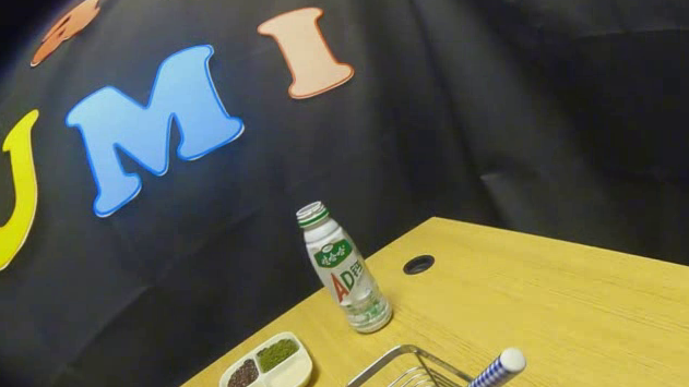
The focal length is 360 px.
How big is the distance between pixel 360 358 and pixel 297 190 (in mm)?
486

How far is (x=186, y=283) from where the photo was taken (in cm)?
68.6

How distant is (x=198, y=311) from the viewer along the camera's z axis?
2.255 ft

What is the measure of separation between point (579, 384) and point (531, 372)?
0.169ft

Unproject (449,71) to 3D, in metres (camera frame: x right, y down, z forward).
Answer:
(0.231, -0.368, 0.846)

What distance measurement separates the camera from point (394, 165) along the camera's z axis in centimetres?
90.5

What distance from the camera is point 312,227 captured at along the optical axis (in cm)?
43.4

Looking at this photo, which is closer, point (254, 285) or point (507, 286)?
point (507, 286)

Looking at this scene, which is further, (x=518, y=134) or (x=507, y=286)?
(x=518, y=134)

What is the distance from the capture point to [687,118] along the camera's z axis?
1.340ft

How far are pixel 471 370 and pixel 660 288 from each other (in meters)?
0.233

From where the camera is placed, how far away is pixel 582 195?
683mm

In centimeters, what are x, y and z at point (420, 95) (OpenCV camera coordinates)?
(18.0, -30.6, 91.9)

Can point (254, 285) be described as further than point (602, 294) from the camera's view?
Yes

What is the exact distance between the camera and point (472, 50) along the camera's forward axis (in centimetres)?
77.9

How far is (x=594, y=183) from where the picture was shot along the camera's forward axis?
2.116ft

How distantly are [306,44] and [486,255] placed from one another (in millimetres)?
719
